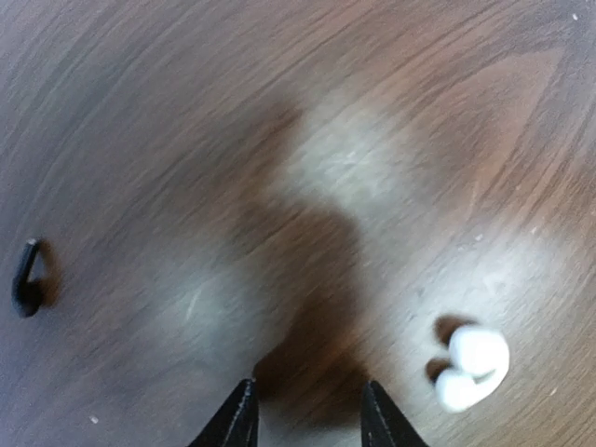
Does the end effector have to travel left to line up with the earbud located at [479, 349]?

Nope.

